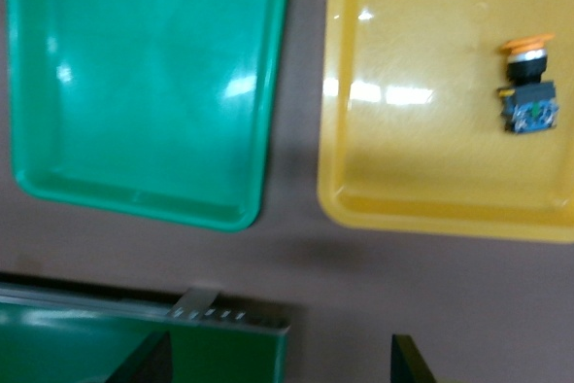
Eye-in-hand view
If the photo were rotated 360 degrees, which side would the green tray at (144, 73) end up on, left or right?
Left.
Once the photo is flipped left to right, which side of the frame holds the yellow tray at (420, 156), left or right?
Left.
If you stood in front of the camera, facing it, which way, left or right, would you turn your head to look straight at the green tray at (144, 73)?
Right.
